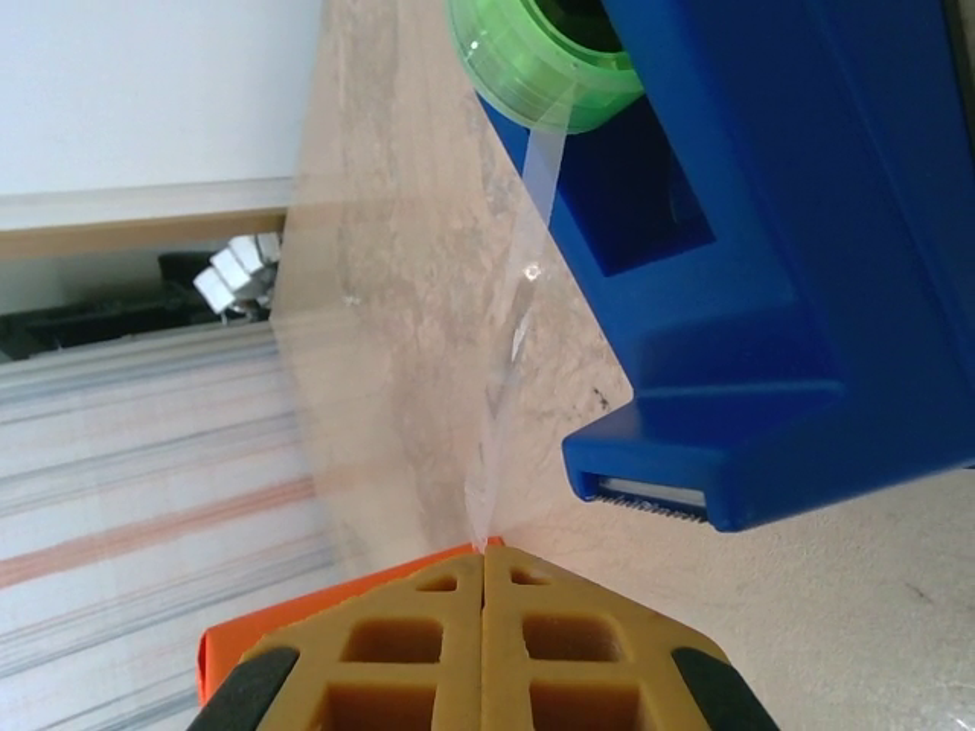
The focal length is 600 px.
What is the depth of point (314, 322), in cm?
64.2
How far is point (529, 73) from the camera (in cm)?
9.6
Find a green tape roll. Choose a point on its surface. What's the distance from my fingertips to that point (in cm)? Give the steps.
Where the fingertips would meet: at (488, 578), depth ≈ 9.4 cm
Green tape roll: at (546, 60), depth ≈ 9.2 cm
Forward = object depth - fingertip depth = 9.2 - 9.4 = -0.2 cm
Right of the fingertips ≈ 0.9 cm
Down from the fingertips ≈ -8.0 cm
Straight-line distance = √(forward² + right² + down²) = √((-0.2)² + 0.9² + (-8.0)²) = 8.1 cm
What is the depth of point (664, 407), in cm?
11.5
